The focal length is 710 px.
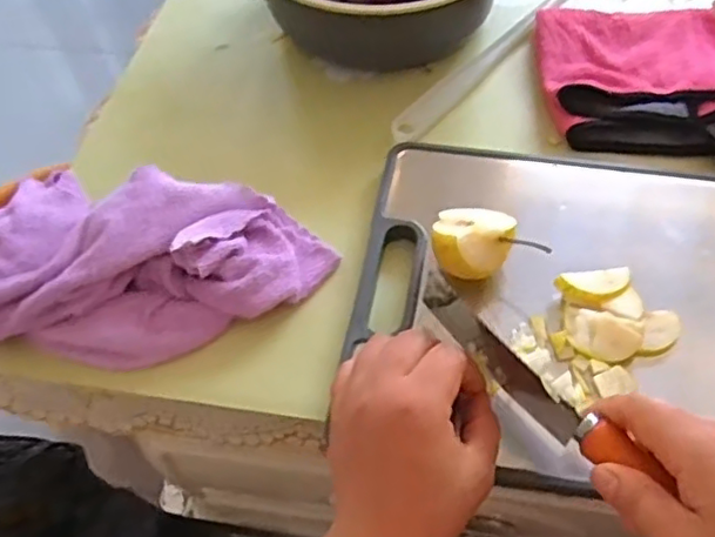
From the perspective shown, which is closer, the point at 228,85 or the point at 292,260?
the point at 292,260

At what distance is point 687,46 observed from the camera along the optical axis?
0.565 m

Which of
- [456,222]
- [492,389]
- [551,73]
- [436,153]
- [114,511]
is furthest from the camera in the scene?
[114,511]

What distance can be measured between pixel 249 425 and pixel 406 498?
0.161m

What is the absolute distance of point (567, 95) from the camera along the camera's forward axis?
53.8 cm

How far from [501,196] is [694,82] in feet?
0.659

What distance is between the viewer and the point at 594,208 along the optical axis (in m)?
0.478

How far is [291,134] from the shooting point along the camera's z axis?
1.849ft

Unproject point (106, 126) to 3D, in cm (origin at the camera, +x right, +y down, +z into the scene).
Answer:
(-19.3, -11.0, 58.0)

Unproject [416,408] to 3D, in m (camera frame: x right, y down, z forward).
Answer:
(0.028, 0.067, 0.341)

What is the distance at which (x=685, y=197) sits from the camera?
47.7cm

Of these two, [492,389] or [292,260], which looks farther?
[292,260]

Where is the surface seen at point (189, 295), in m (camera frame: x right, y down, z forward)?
(-0.105, 0.017, 0.464)

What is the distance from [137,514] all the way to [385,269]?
422 millimetres

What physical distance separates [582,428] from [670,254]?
0.177 meters

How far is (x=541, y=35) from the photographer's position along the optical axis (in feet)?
1.927

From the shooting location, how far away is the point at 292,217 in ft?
1.661

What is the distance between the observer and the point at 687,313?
16.99 inches

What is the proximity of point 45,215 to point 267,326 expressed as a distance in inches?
6.52

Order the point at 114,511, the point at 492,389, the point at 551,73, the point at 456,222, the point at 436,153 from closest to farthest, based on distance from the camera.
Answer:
the point at 492,389, the point at 456,222, the point at 436,153, the point at 551,73, the point at 114,511

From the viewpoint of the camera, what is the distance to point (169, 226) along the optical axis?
1.496 ft

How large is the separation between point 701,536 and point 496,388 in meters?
0.150
